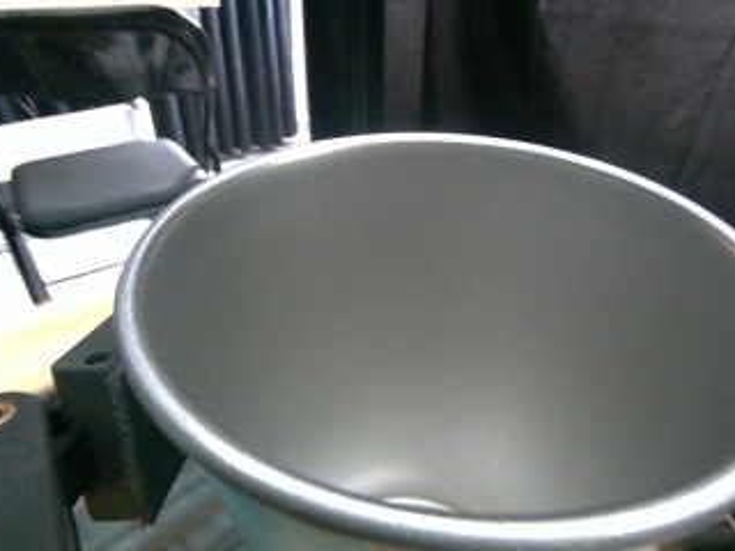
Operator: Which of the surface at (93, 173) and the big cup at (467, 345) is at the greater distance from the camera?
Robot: The surface at (93, 173).
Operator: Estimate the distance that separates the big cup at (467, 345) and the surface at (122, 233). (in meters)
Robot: About 1.88 m.
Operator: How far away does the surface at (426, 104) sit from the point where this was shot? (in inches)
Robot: About 59 in.
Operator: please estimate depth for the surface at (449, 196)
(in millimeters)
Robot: About 122 mm.
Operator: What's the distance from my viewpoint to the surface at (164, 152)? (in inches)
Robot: About 47 in.
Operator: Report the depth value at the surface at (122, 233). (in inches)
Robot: About 70 in.
